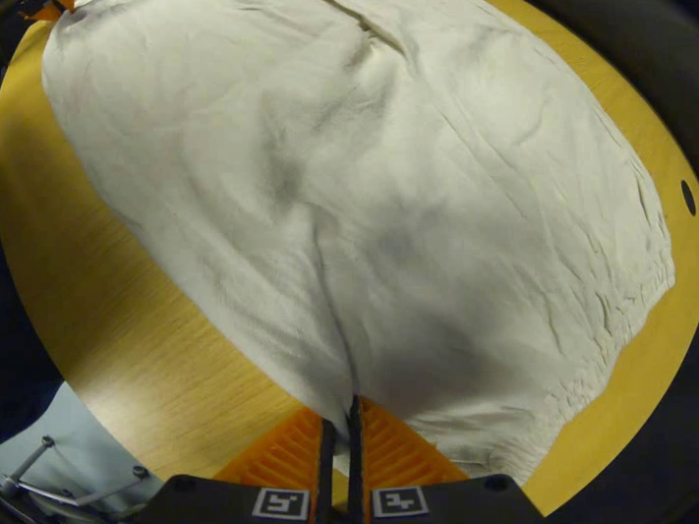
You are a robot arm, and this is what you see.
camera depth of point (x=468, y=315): 147 mm.
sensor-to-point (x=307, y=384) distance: 137 mm.
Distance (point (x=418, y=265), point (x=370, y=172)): 58 mm.
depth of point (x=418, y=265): 151 mm.
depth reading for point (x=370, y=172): 153 mm.
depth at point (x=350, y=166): 153 mm.
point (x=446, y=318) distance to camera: 146 mm.
